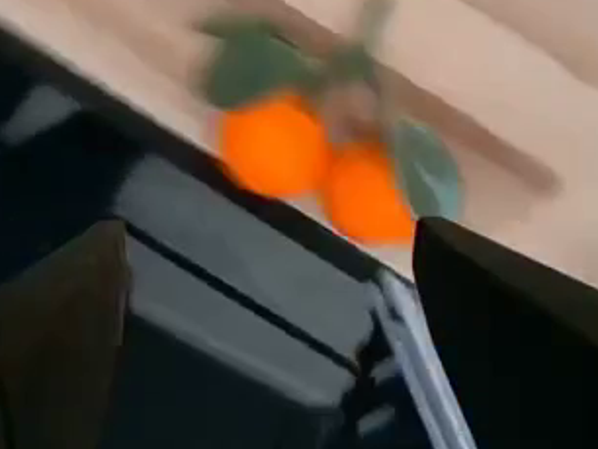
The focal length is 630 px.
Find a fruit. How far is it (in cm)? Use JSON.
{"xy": [274, 137], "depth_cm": 24.4}
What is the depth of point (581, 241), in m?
0.241
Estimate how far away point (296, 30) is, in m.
0.240
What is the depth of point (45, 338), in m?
0.067
